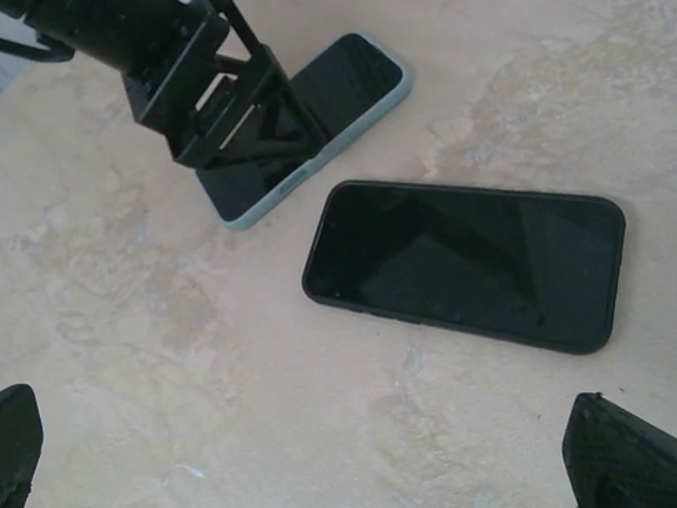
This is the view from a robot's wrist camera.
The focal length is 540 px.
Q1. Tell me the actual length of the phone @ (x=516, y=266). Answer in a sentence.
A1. The actual length of the phone @ (x=516, y=266) is close to 5.9 inches.

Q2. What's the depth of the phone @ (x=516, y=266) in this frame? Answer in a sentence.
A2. Seen from the camera, the phone @ (x=516, y=266) lies at a depth of 10.0 inches.

